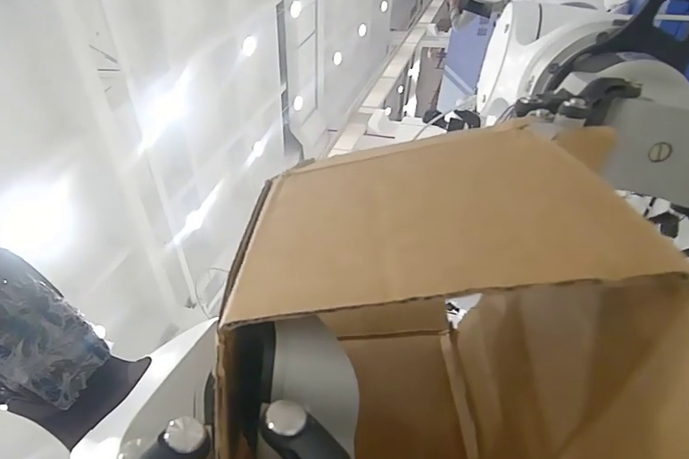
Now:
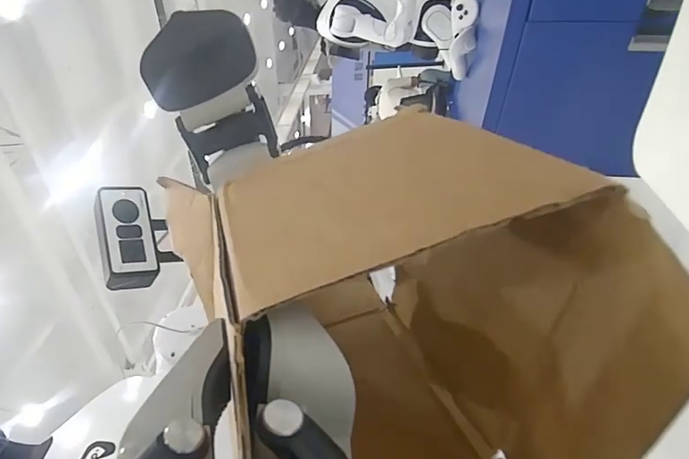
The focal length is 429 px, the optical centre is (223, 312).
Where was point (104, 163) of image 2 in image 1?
[195, 98]
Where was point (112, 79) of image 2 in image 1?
[215, 9]
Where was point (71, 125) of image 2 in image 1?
[168, 55]
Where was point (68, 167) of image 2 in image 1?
[159, 99]
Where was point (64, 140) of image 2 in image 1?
[159, 71]
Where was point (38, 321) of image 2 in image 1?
[111, 250]
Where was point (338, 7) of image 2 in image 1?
out of view
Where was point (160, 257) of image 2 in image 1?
moved
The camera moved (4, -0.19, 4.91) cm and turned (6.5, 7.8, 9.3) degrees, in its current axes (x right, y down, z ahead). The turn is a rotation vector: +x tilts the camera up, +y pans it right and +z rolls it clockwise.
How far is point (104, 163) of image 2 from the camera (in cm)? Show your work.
In image 1: (195, 98)
Lens distortion: small
Corrected for the turn = (195, 98) rotated by (-6.5, -7.8, -9.3) degrees = (109, 163)
Disparity in x = 109 - 104 = 5 px, too small to triangulate
Estimated depth ≈ 444.4 cm
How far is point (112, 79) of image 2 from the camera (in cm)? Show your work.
In image 1: (215, 9)
Lens distortion: too large to triangulate
Estimated depth ≈ 441.2 cm
